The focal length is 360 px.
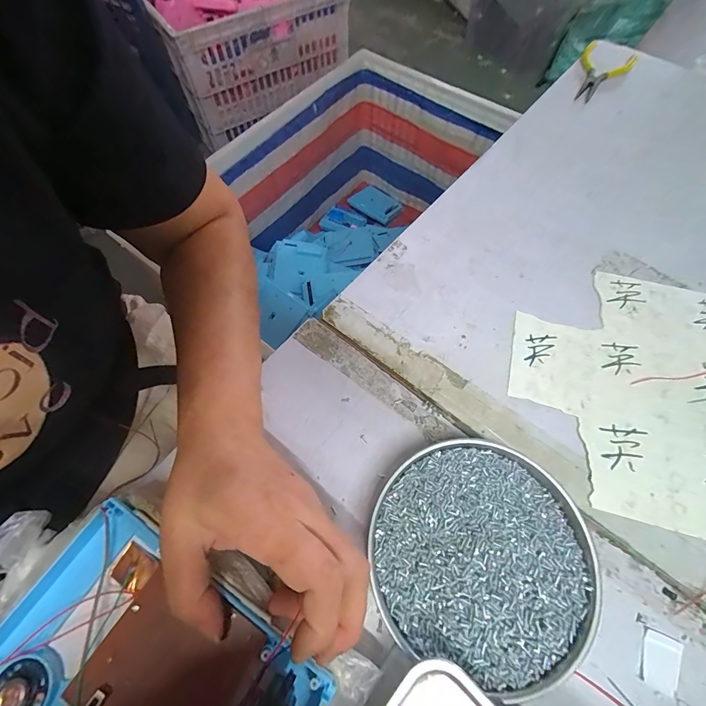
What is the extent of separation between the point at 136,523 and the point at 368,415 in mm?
169

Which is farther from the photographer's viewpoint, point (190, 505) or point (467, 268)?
point (467, 268)

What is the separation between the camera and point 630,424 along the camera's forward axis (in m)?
0.266

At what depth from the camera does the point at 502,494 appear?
0.247 metres

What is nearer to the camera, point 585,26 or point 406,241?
point 406,241

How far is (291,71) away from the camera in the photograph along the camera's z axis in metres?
1.314

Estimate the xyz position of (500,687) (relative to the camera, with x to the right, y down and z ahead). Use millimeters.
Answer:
(81, 183, 196)

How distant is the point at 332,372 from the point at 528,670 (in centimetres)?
22.2

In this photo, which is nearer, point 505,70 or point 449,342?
point 449,342

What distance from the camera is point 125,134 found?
0.707 feet

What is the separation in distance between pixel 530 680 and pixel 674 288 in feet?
1.086

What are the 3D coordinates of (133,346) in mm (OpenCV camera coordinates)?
(-219, -6, 358)

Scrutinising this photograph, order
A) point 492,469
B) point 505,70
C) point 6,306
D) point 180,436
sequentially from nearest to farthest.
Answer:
point 6,306
point 180,436
point 492,469
point 505,70

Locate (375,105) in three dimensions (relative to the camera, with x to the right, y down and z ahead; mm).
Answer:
(67, -727, 1058)

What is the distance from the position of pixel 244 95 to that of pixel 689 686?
1.666m

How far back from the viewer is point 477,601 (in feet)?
0.718

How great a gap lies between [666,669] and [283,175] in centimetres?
121.3

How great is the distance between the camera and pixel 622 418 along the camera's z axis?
0.876 feet

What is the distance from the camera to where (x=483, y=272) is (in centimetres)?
33.7

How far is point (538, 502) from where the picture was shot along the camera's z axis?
0.242m

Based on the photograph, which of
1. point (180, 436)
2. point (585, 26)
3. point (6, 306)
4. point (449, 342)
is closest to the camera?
point (6, 306)

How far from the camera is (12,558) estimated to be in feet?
0.714

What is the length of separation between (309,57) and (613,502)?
1.671 metres
